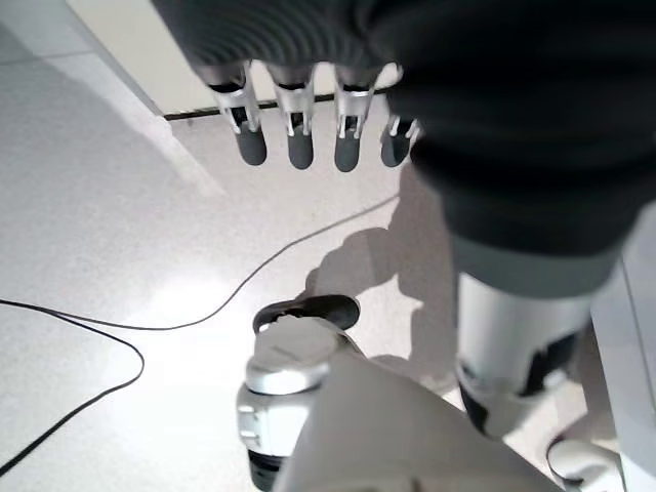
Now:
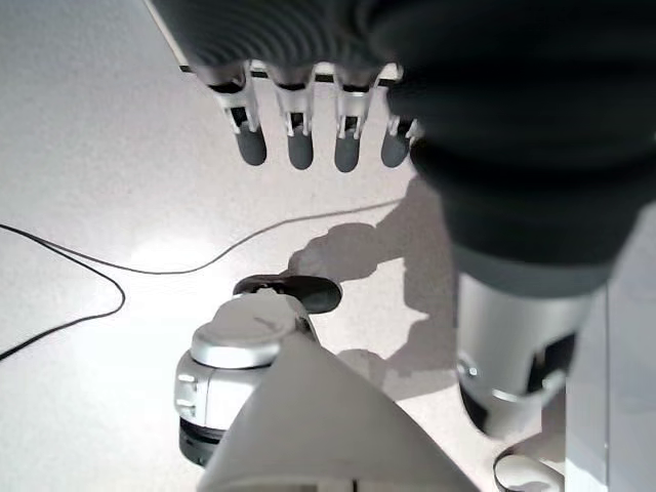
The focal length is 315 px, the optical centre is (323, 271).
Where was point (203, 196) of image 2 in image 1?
[208, 236]
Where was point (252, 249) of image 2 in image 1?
[264, 279]
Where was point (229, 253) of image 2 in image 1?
[242, 288]
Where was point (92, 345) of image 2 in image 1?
[126, 403]
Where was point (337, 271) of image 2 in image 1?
[352, 284]
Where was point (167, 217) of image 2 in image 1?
[177, 264]
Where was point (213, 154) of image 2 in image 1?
[210, 194]
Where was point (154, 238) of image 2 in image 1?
[167, 286]
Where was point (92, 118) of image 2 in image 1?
[89, 181]
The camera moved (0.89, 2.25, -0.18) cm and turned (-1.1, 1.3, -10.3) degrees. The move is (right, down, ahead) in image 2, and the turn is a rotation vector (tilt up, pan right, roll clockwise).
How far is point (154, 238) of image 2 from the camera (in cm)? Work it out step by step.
Same point in image 1: (167, 286)
Lens distortion: small
Without the rotation = (167, 286) rotated by (1.1, -1.3, 10.3) degrees = (158, 251)
Parallax in y = 251 − 238 = 13 px
Pixels from centre = 251 − 271 = -20 px
Depth = (focal length × move down − pixels from centre × move ahead) ÷ parallax = (315 × 2.25 − (-20) × (-0.18)) ÷ 13 = (708.75 − 3.6) ÷ 13 = 705.15 ÷ 13 = 54.2 cm
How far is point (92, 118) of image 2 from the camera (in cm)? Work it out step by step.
Same point in image 1: (89, 181)
Lens distortion: small
Without the rotation = (89, 181) rotated by (1.1, -1.3, 10.3) degrees = (97, 131)
Parallax in y = 131 − 118 = 13 px
Pixels from centre = 131 − 271 = -140 px
Depth = (focal length × move down − pixels from centre × move ahead) ÷ parallax = (315 × 2.25 − (-140) × (-0.18)) ÷ 13 = (708.75 − 25.2) ÷ 13 = 683.55 ÷ 13 = 52.6 cm
